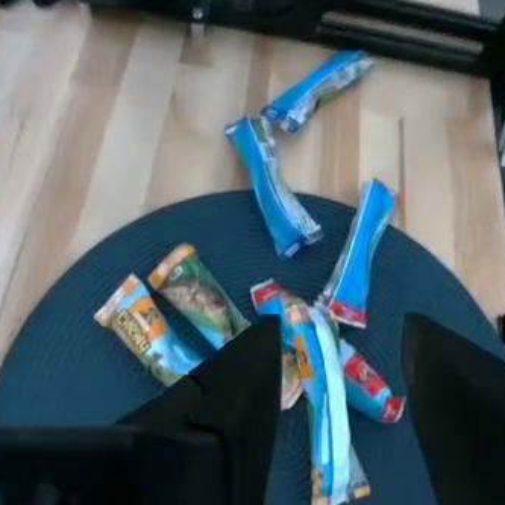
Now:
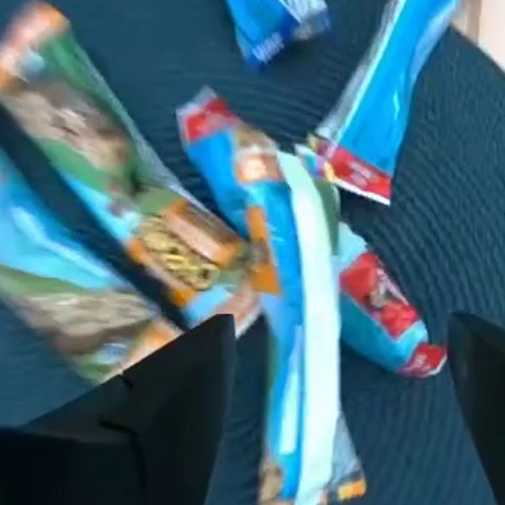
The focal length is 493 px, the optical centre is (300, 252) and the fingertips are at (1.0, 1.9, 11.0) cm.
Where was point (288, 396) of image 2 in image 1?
[322, 430]
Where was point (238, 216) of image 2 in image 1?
[289, 340]
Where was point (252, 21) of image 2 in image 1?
[283, 238]
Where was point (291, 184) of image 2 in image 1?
[314, 321]
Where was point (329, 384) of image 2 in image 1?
[343, 423]
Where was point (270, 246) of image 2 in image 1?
[307, 353]
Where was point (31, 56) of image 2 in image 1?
[177, 269]
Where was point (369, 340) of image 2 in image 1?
[361, 400]
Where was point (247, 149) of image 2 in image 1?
[291, 306]
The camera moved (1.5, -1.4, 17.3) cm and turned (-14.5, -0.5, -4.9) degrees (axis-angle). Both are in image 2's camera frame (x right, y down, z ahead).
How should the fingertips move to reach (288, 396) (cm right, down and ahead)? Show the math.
Same point in image 1: (322, 430)
Lens distortion: small
With the camera's turn undone = (322, 430) rotated by (14.5, 0.5, 4.9) degrees = (316, 300)
Disparity in y = 300 - 396 = -96 px
Pixels from centre = 300 - 252 = 48 px
Depth = (focal length · move down - pixels from centre · move ahead) / disparity = (493 · (-1.4) - 48 · 17.3) / (-96) = (-690.2 - 830.4) / (-96) = -1520.6 / (-96) = 15.8 cm
Right of the camera = (x - centre x) · depth / focal length = (288 - 300) · 15.8 / 493 = -0.4 cm
Down from the camera = (y - centre y) · depth / focal length = (396 - 252) · 15.8 / 493 = 4.6 cm
Offset = (right, down, depth) - fingertips = (-0.4, 4.6, 15.8) - (1.0, 1.9, 11.0) = (-1.4, 2.7, 4.8) cm
Between the fingers? no
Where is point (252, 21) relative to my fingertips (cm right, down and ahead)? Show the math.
Same point in image 1: (283, 238)
Lens distortion: small
With the camera's turn undone = (283, 238) rotated by (14.5, 0.5, 4.9) degrees = (294, 108)
Disparity in y = 108 - 21 = 87 px
Pixels from centre = 108 - 252 = -144 px
Depth = (focal length · move down - pixels from centre · move ahead) / disparity = (493 · (-1.4) - (-144) · 17.3) / 87 = (-690.2 - (-2491.2)) / 87 = 1801 / 87 = 20.7 cm
Right of the camera = (x - centre x) · depth / focal length = (252 - 300) · 20.7 / 493 = -2.0 cm
Down from the camera = (y - centre y) · depth / focal length = (21 - 252) · 20.7 / 493 = -9.7 cm
Offset = (right, down, depth) - fingertips = (-2.0, -9.7, 20.7) - (1.0, 1.9, 11.0) = (-3.0, -11.6, 9.7) cm
Between the fingers? no
